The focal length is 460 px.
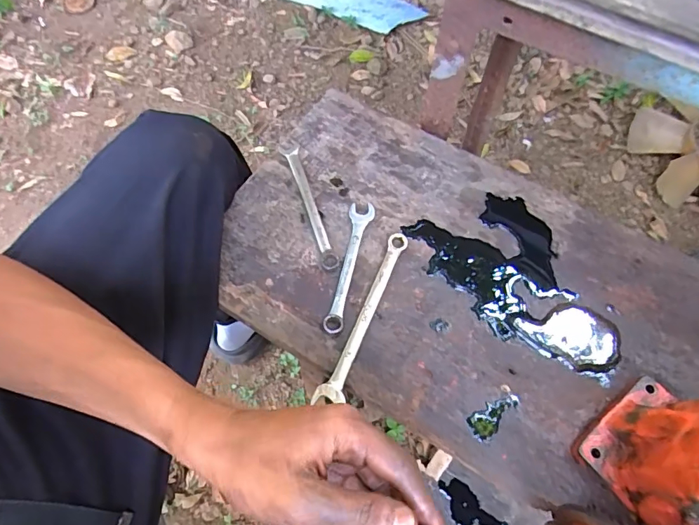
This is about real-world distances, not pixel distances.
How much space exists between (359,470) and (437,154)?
1.151ft

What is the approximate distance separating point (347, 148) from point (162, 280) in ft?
0.823

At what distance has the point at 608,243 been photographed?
0.462 m

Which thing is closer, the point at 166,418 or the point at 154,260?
the point at 166,418

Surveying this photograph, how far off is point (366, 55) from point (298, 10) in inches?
9.56

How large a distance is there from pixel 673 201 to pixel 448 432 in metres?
0.908

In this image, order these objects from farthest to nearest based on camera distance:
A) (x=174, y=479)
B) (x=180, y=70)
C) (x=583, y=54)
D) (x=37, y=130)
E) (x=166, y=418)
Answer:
(x=180, y=70) > (x=37, y=130) > (x=174, y=479) > (x=583, y=54) > (x=166, y=418)

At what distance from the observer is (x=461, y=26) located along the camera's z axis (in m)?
0.433

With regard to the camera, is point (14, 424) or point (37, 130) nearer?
point (14, 424)

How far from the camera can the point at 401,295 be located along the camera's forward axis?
0.441 m

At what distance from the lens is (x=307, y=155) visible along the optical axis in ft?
1.684

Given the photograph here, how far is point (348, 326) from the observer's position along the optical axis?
0.424m

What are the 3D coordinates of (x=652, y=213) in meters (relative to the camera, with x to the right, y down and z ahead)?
(0.651, -0.105, 0.998)

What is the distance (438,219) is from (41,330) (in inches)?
13.84

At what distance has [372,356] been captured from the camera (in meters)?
0.414

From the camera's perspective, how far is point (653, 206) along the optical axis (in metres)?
1.004

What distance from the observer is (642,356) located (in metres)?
0.416

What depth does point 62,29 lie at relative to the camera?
120.6cm

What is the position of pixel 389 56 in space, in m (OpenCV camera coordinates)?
(0.107, -0.544, 1.226)

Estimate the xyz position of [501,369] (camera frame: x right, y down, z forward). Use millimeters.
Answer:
(134, 94, 408)

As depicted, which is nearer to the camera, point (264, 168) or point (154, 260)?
point (154, 260)

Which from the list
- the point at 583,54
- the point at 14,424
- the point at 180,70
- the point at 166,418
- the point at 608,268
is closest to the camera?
the point at 166,418

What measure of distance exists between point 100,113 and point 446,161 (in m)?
0.936
